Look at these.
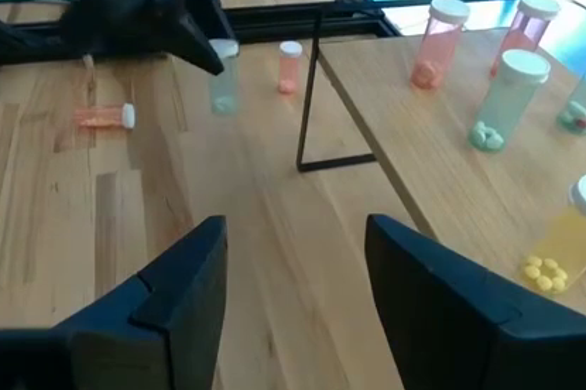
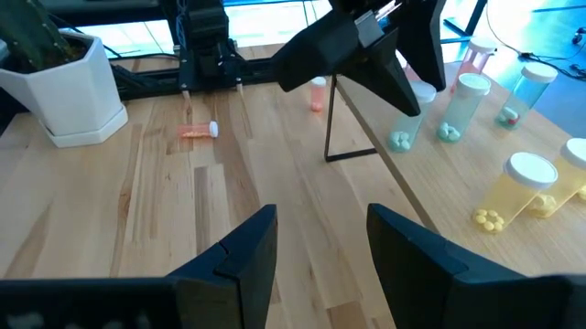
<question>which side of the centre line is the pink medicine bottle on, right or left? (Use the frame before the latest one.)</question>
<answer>right</answer>
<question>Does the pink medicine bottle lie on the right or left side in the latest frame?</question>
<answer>right</answer>
